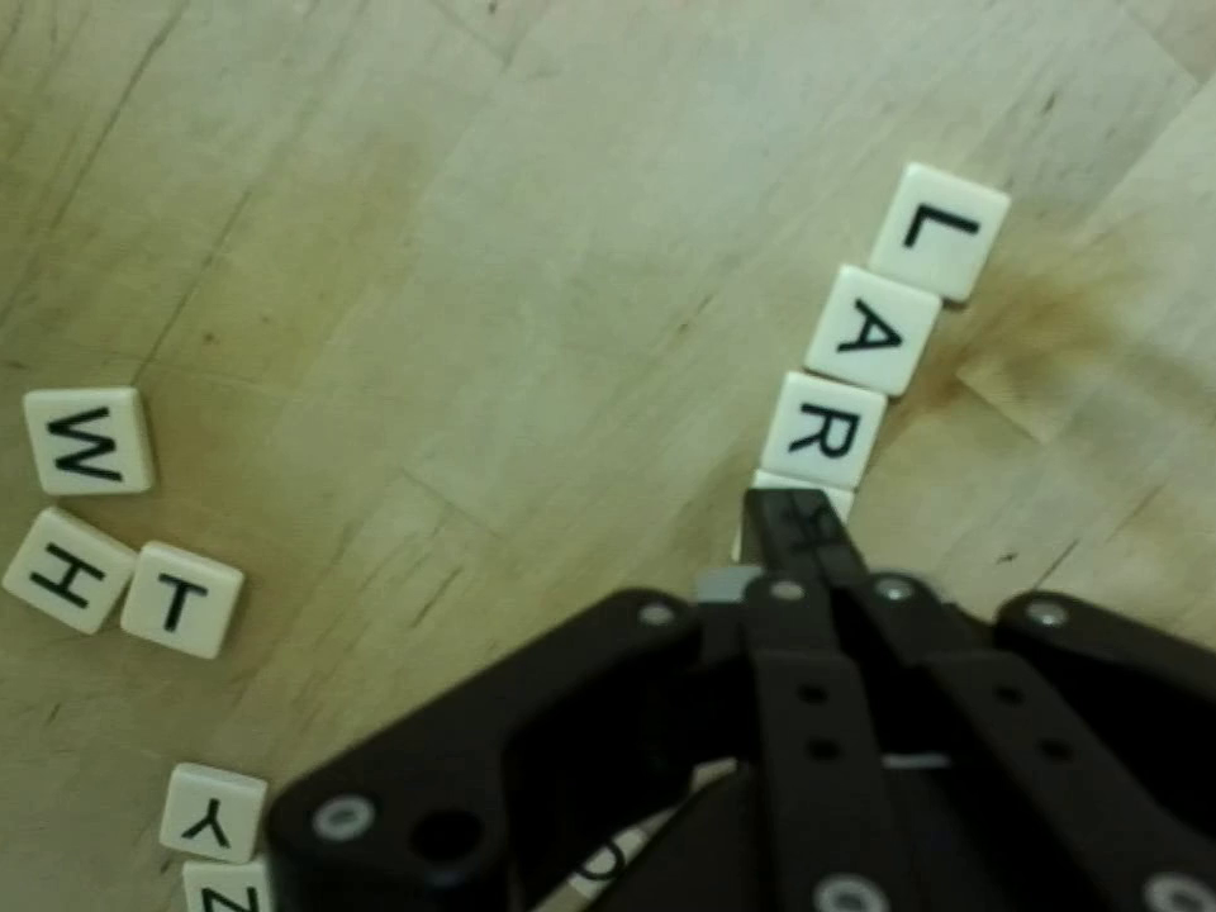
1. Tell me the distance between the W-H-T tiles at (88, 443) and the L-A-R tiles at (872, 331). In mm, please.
I get 139 mm.
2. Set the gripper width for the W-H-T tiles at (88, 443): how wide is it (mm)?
About 20 mm, judging by the image.
